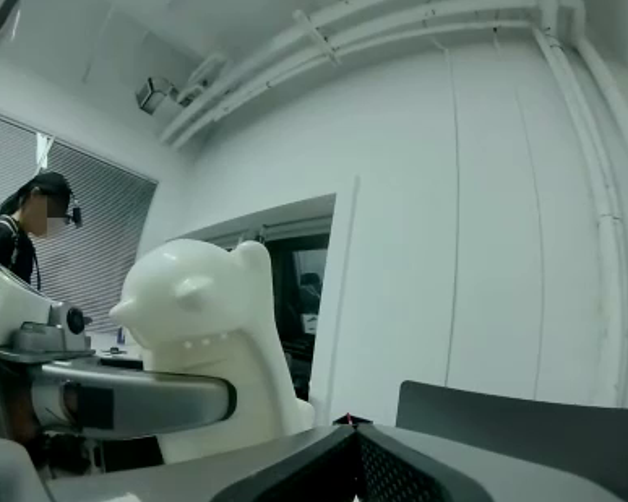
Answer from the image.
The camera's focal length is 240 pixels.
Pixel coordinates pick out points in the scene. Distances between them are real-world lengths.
Query: how far away is pixel 565,371 from pixel 242,147
Result: The direct distance between pixel 242,147 and pixel 565,371 works out to 244.5 centimeters.
Query: how far away is pixel 182,395 from pixel 310,205
Result: The direct distance between pixel 310,205 and pixel 182,395 works out to 130.6 centimeters.
Query: how far away is pixel 490,322 from pixel 562,457
Result: The direct distance between pixel 562,457 and pixel 490,322 works out to 45.5 centimeters.
Query: Which one is more distant from the lens: pixel 565,371 or pixel 310,226?
Result: Comparing pixel 310,226 and pixel 565,371, the more distant object is pixel 310,226.
Query: Compare pixel 562,457 with pixel 242,147: which one is closer to the camera?
Result: In the depth comparison of pixel 562,457 and pixel 242,147, the closer one is pixel 562,457.
Query: Estimate how far from the lens pixel 490,322 is.
Result: From the viewpoint of this photo, pixel 490,322 is 63.7 centimeters away.
